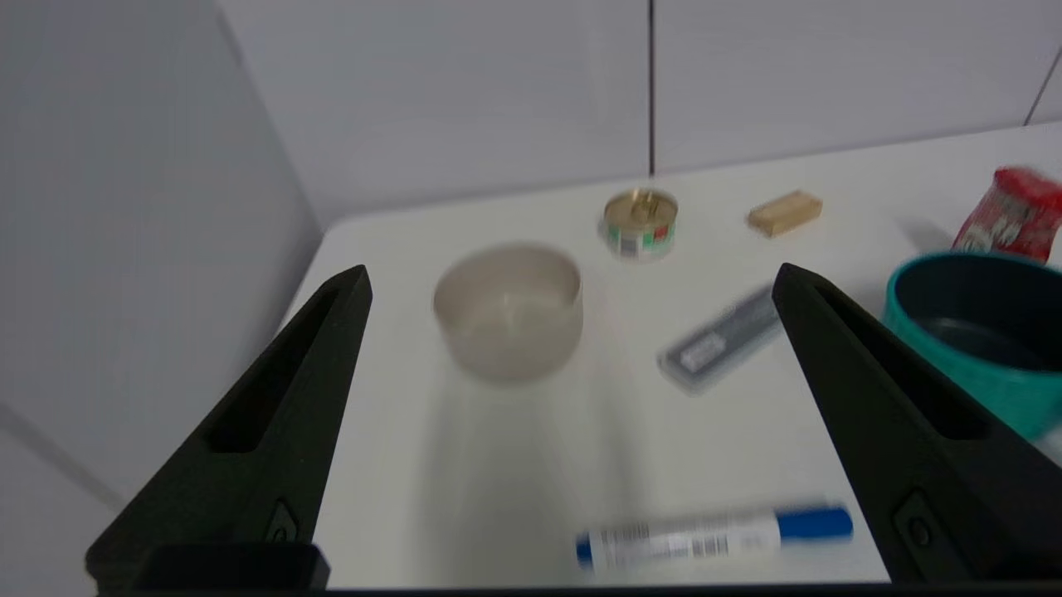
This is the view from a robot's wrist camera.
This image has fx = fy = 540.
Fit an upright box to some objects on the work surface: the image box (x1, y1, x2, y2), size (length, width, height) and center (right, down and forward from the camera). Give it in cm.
1. beige bowl: [434, 244, 582, 381]; [11.0, 10.8, 6.0]; [-1.2, 1.5, 41.1] cm

